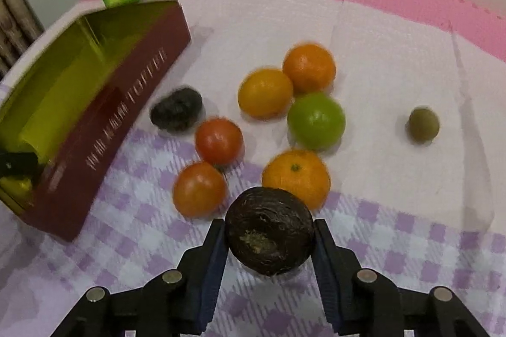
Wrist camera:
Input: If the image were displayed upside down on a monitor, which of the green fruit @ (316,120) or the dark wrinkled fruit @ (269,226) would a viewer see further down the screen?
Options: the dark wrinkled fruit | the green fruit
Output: the green fruit
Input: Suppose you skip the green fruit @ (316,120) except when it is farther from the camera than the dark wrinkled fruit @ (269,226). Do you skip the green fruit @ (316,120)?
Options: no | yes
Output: no
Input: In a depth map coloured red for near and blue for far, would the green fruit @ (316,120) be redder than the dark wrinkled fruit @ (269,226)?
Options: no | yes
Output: no
